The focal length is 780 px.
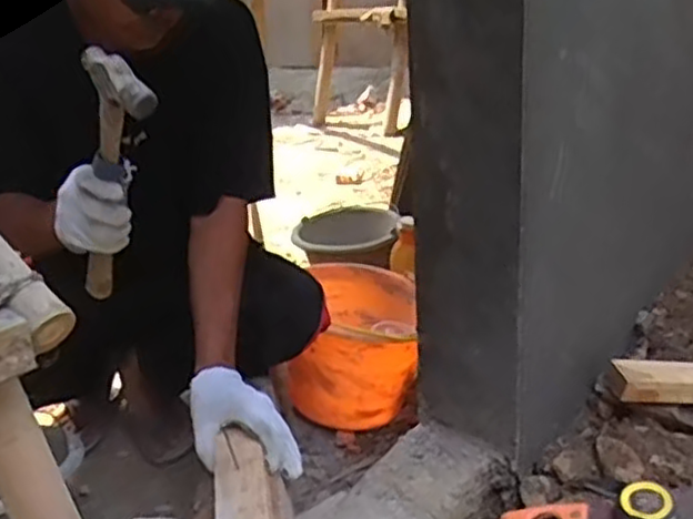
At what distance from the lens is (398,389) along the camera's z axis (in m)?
1.284

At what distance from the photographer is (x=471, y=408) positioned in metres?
1.042

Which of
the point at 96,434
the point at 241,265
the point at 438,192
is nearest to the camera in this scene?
the point at 438,192

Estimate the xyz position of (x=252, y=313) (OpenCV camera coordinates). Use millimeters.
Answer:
(-131, 75, 1088)

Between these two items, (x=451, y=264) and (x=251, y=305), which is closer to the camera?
(x=451, y=264)

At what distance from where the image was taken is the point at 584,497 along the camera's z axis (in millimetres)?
1005

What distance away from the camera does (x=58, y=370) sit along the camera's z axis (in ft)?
4.469

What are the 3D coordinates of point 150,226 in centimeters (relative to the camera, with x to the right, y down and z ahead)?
(-31.0, -5.2, 122.9)

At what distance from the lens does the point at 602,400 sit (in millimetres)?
1159

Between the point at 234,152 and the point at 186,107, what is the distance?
3.85 inches

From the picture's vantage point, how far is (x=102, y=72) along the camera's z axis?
0.766m

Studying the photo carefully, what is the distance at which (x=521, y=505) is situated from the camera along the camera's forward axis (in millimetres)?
1038

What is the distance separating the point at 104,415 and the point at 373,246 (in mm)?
609

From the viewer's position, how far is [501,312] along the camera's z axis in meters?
0.959

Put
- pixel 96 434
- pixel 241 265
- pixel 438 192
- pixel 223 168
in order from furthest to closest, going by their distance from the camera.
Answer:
1. pixel 96 434
2. pixel 223 168
3. pixel 241 265
4. pixel 438 192

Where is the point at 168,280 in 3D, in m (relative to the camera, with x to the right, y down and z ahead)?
(-0.286, 0.033, 1.248)

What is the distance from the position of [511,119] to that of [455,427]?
440 millimetres

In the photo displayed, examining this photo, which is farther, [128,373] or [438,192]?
[128,373]

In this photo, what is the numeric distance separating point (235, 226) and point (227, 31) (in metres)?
0.277

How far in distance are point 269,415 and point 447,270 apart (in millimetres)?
287

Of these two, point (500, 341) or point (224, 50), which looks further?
point (224, 50)

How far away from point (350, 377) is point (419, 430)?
0.218 m

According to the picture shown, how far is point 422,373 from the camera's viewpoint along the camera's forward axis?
3.522 ft
